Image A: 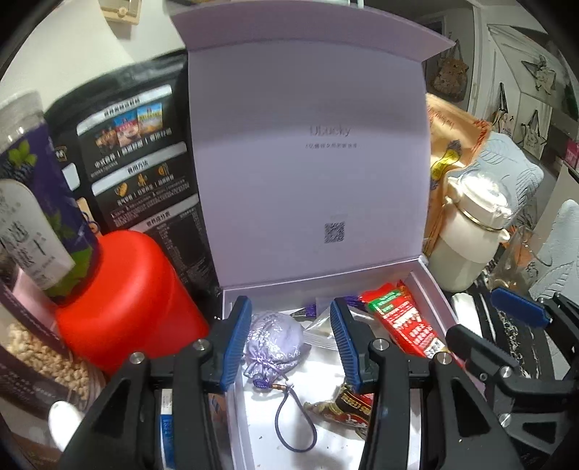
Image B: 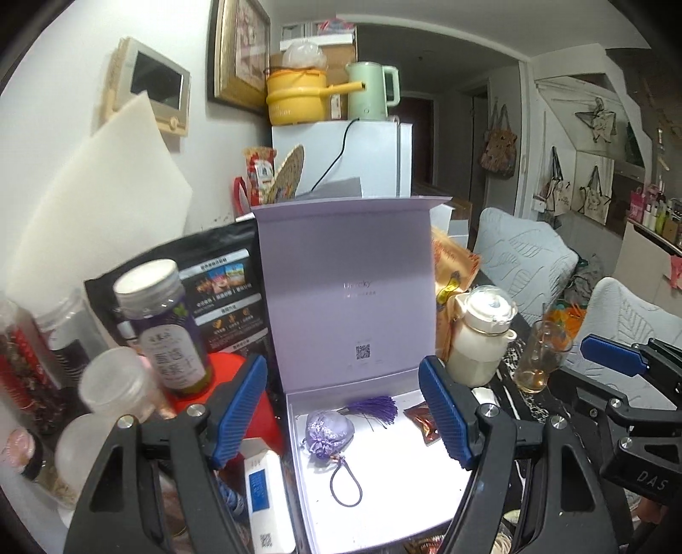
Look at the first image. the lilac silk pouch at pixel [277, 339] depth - 19.1 cm
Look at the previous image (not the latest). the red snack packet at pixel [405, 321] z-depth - 17.5 cm
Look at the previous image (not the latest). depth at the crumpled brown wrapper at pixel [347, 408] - 13.4 cm
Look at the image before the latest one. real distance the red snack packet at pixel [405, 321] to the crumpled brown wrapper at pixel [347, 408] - 9.3 cm
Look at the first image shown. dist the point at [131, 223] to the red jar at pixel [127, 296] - 8.4 cm
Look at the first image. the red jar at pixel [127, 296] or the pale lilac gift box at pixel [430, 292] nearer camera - the red jar
